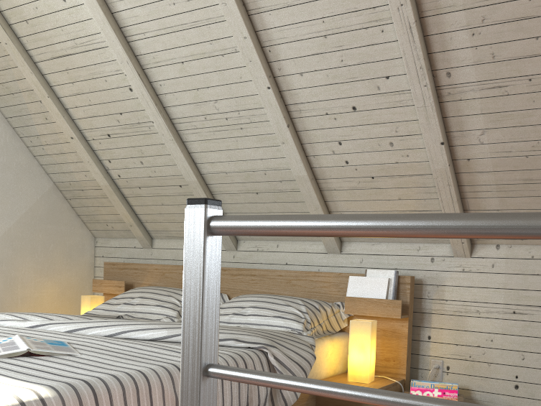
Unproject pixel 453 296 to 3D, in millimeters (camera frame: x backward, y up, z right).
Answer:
(-2638, -392, 773)

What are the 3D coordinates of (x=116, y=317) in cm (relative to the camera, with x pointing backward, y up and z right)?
(-304, -56, -76)

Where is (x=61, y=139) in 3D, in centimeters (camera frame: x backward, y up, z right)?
(-334, 32, -108)

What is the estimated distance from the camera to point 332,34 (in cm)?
227

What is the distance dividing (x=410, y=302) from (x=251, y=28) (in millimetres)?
1260

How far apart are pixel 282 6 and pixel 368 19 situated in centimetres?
31

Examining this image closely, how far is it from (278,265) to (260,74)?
3.40ft

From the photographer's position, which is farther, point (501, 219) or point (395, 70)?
point (395, 70)

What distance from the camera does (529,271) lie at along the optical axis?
97.9 inches

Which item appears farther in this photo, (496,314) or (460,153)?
(496,314)

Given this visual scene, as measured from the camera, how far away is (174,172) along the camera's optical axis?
313cm

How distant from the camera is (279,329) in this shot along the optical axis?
258 centimetres

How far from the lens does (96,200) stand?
3.59 metres

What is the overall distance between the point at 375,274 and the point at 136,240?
1.57m

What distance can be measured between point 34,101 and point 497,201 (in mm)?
2229

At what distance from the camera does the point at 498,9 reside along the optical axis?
1975mm

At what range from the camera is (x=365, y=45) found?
88.1 inches

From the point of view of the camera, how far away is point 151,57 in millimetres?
2691

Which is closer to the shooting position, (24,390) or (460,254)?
(24,390)

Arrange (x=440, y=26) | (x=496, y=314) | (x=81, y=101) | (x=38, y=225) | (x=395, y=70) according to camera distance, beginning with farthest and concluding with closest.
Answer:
1. (x=38, y=225)
2. (x=81, y=101)
3. (x=496, y=314)
4. (x=395, y=70)
5. (x=440, y=26)

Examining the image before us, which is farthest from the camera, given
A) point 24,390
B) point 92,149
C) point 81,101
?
point 92,149

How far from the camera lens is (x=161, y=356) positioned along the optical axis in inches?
72.3

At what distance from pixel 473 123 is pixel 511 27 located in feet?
1.20
